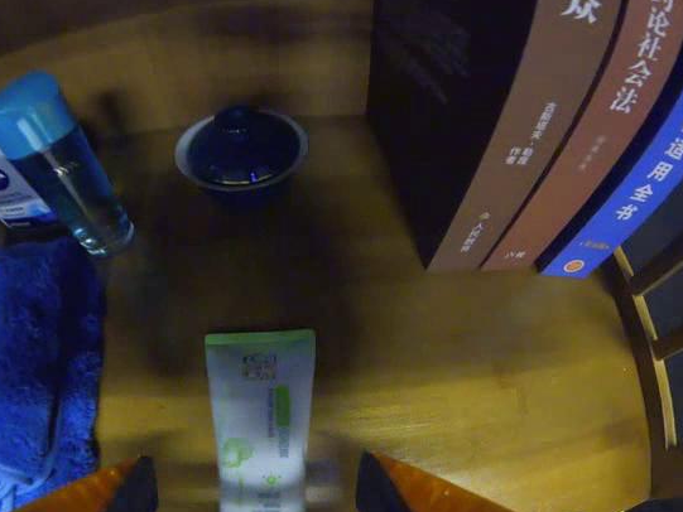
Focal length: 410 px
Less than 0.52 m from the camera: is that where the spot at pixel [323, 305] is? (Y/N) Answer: Y
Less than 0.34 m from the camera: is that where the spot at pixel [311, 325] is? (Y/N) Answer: Y
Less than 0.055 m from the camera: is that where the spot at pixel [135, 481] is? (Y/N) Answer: N
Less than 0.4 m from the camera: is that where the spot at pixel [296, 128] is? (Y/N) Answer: Y
